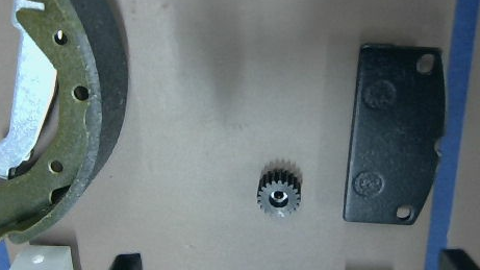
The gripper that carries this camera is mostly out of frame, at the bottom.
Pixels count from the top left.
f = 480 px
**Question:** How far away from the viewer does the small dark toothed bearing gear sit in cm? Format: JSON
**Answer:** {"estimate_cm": 24.1}

